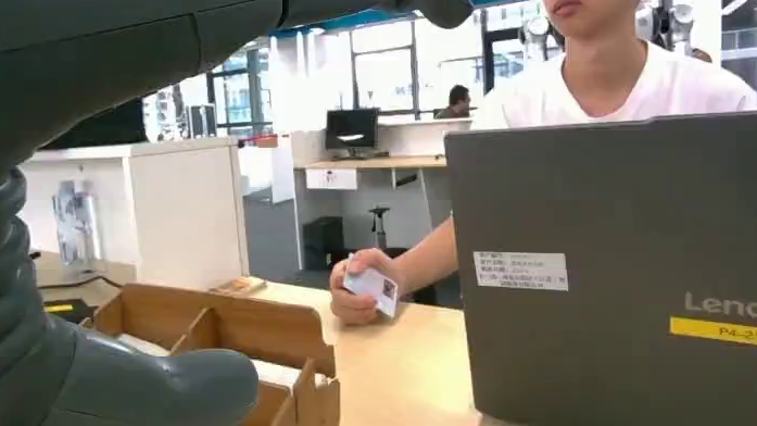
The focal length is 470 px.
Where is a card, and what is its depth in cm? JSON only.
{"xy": [369, 285], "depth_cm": 61.3}
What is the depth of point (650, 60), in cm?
66.9
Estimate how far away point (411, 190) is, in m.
2.562
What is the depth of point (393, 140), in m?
2.843
